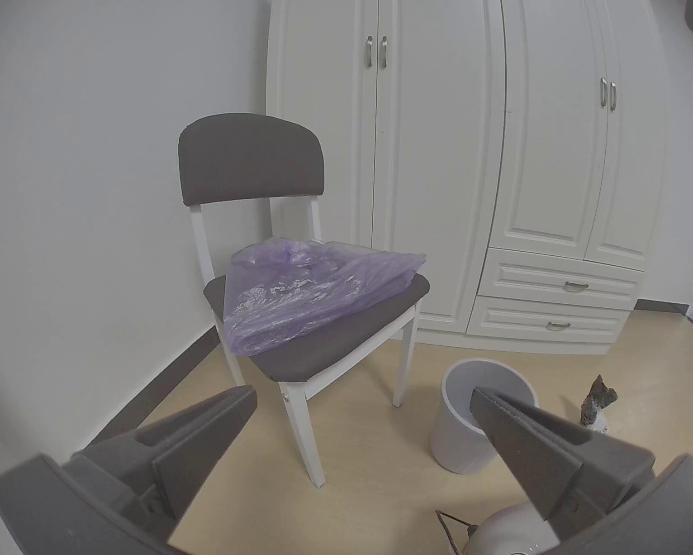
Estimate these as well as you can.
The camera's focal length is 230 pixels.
the point at (396, 280) → the point at (490, 376) length (centimeters) = 39
est. distance the point at (242, 136) to the point at (414, 408) (centimeters) = 88
estimated 3D distance, the point at (172, 396) to the point at (562, 208) (centimeters) = 147
depth order the point at (490, 376) vs the point at (172, 396) - farther = point at (172, 396)
depth difference (the point at (562, 208) farther than the point at (242, 136)) (centimeters) = 11
